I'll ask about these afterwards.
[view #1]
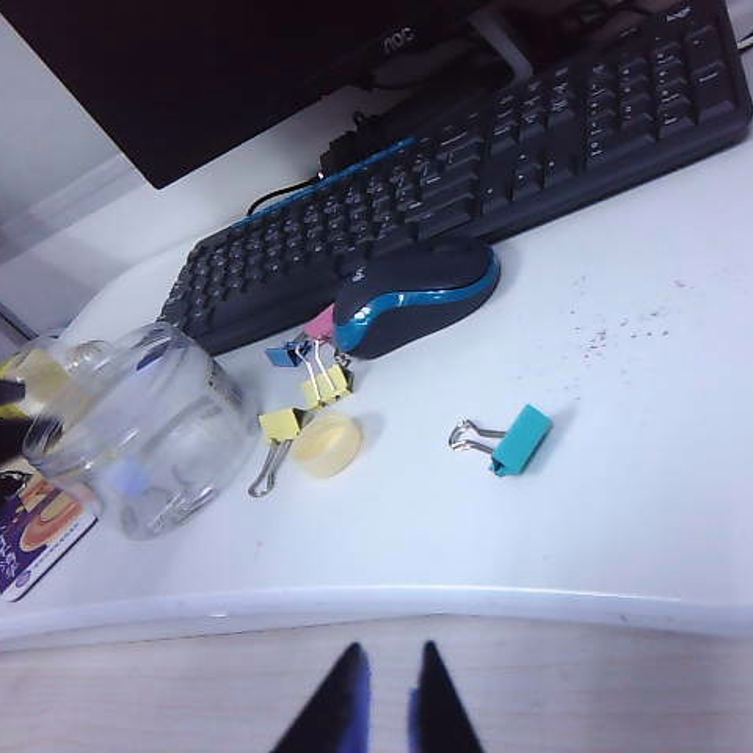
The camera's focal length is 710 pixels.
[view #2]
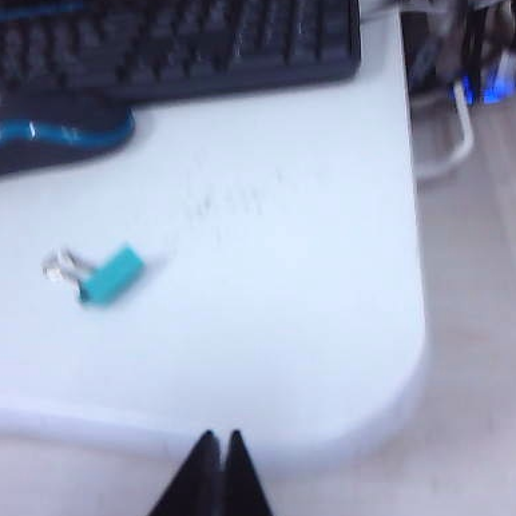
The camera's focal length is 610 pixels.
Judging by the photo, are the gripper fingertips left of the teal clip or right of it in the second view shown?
right

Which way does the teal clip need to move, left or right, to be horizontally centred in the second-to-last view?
left

